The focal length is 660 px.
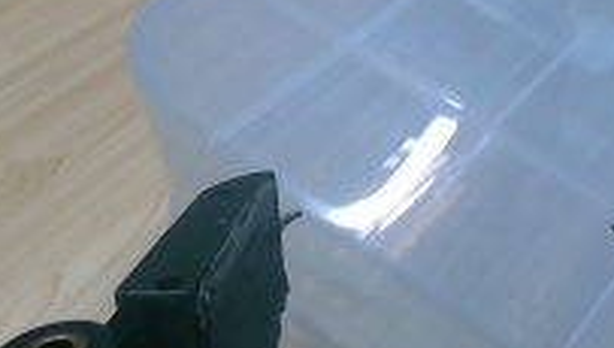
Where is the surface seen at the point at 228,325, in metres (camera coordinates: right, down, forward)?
(-0.009, 0.018, 0.081)

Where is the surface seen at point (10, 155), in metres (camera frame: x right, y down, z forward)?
(-0.159, -0.009, 0.393)

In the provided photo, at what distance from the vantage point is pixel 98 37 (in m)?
0.45

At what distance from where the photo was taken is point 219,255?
0.274 feet

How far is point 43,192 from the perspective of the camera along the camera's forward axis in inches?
14.77

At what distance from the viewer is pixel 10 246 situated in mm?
355

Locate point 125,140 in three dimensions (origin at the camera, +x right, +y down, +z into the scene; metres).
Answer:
(-0.099, -0.018, 0.394)

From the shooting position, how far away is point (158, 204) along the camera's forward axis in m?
0.36

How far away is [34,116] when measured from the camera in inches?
16.17

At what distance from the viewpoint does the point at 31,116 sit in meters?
0.41

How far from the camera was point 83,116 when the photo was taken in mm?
408

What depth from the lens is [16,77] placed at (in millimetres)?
432
